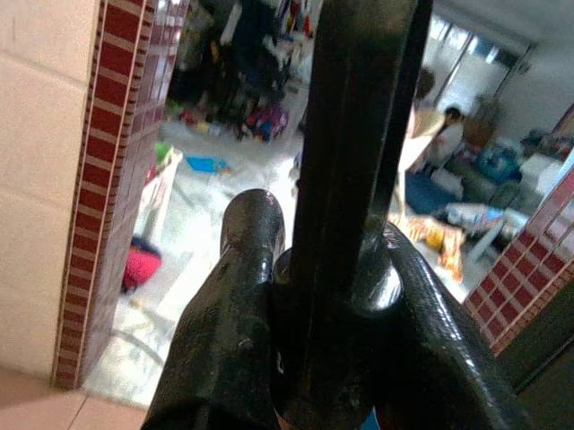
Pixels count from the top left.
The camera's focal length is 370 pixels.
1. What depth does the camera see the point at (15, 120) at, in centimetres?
Somewhere near 53.5 centimetres.
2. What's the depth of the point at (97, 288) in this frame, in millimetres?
Maybe 700 millimetres.
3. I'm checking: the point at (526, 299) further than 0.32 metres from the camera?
Yes.
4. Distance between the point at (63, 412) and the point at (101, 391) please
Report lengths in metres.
Roughly 0.084 metres.
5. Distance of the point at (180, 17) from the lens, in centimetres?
The camera is 57.9 centimetres from the point at (180, 17).
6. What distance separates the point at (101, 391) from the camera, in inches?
34.7 inches from the camera.
